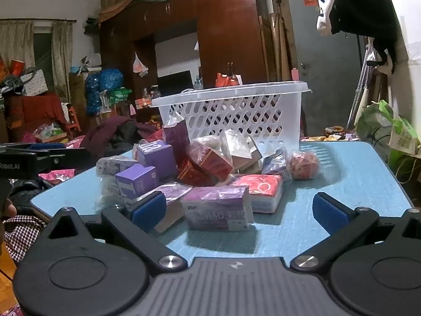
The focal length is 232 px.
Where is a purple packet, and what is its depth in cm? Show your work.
Pixel: (218, 208)
Opposite edges: (183, 211), (251, 206)
Span in the image = sqrt((251 - 183)^2 + (211 - 206)^2) = 68 px
Actual span ≈ 6.7 cm
Depth = focal length * actual span / span in the image = 232 * 6.7 / 68 = 22.9 cm
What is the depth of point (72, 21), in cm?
281.2
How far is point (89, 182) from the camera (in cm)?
37.6
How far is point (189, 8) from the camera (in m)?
2.481
